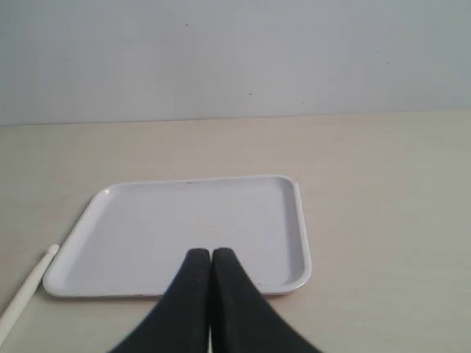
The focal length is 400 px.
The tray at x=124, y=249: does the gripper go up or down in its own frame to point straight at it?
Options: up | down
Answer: down
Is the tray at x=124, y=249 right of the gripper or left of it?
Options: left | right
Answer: left
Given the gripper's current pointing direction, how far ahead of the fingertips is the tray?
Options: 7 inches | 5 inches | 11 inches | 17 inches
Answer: 11 inches
